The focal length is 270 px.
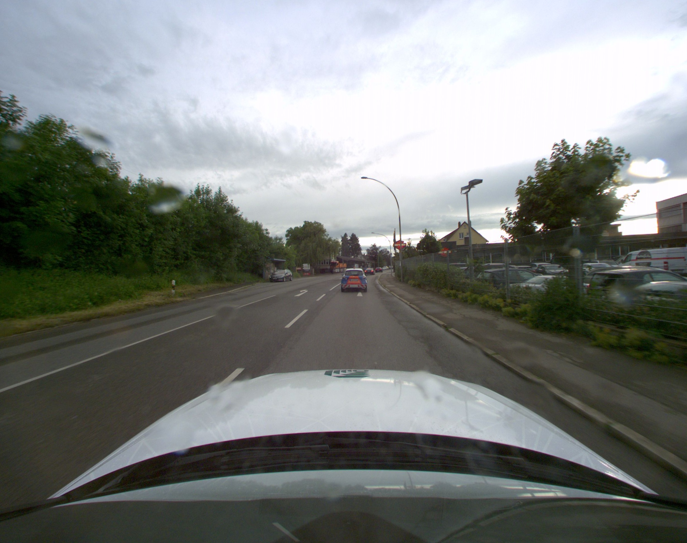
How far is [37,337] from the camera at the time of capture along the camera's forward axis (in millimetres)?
6661

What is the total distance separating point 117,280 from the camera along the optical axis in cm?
1319

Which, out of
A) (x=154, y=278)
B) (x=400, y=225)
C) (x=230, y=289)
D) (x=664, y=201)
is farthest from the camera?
(x=664, y=201)

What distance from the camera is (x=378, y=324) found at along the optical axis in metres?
7.28

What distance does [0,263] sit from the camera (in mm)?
10245

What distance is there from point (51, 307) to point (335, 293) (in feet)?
38.3

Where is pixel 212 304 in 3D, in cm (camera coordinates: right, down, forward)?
(-587, 146, 1216)

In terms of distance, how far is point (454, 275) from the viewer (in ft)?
41.2

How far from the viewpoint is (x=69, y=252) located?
41.2ft

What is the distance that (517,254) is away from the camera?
754 centimetres

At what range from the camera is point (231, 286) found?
24366 millimetres

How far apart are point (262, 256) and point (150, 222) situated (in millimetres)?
18316

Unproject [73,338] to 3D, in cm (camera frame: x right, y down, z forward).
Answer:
(-643, 158, 645)

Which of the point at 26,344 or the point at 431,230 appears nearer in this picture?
the point at 26,344

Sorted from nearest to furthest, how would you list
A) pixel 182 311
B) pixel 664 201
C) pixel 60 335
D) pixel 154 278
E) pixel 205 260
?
pixel 60 335 < pixel 182 311 < pixel 154 278 < pixel 205 260 < pixel 664 201

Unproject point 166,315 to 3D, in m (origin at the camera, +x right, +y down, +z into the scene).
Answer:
(-6.17, 1.51, 9.44)

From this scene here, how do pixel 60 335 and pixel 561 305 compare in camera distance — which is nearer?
pixel 561 305

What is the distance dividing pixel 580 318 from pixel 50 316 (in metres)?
14.4

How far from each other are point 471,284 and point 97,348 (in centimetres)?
1127

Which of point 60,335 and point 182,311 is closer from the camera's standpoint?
point 60,335

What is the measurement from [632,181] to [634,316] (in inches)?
216

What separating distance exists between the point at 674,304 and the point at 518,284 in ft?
13.1

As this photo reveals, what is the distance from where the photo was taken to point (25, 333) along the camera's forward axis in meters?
6.88
